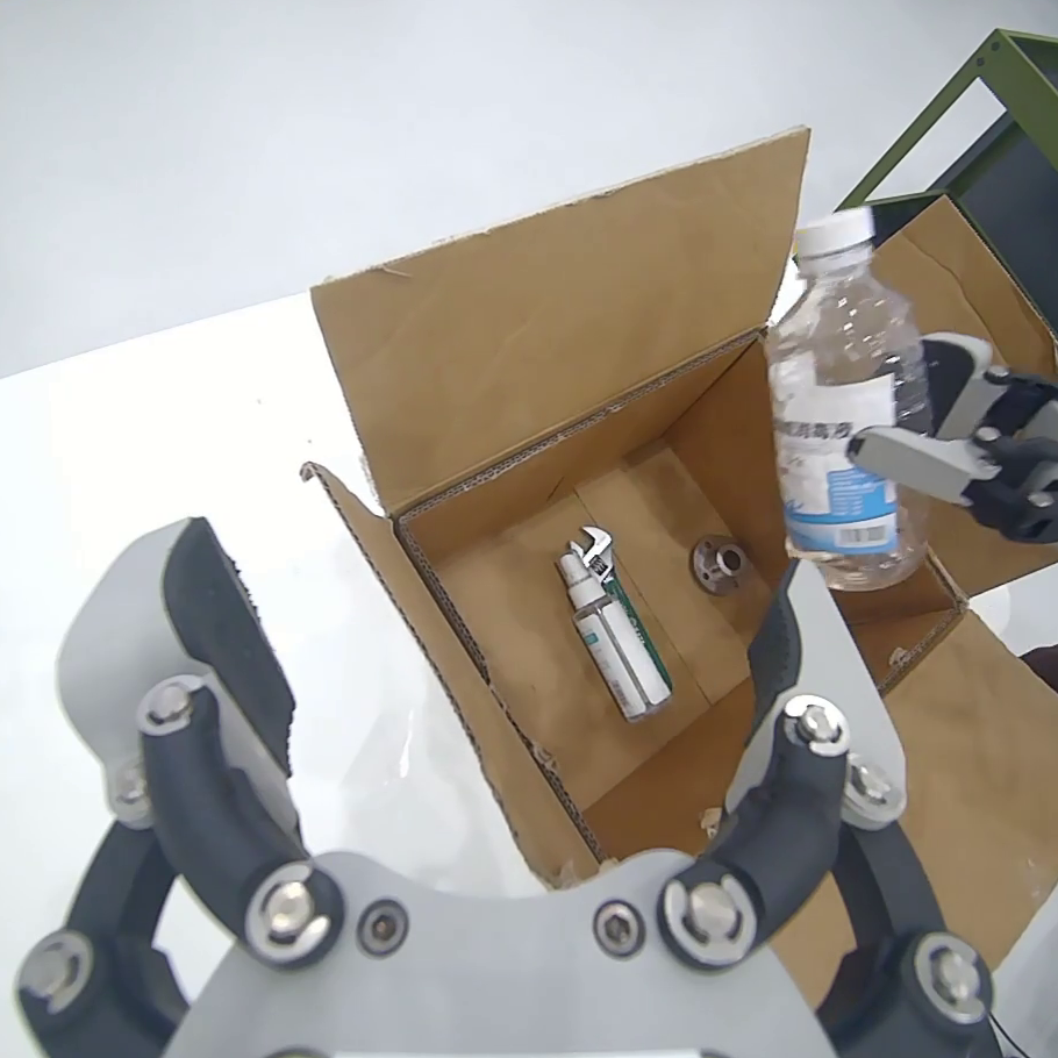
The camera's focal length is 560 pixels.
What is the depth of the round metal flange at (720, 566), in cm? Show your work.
Physical size ≈ 5.3 cm
Endpoints: (702, 540), (736, 588)
Size in pixels = √((736 - 702)² + (588 - 540)²) = 59 px
Depth = focal length · physical size / size in pixels = 560 · 5.3 / 59 = 50.3 cm
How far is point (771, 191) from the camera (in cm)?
31.2
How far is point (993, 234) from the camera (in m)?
1.04
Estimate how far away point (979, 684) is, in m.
0.33
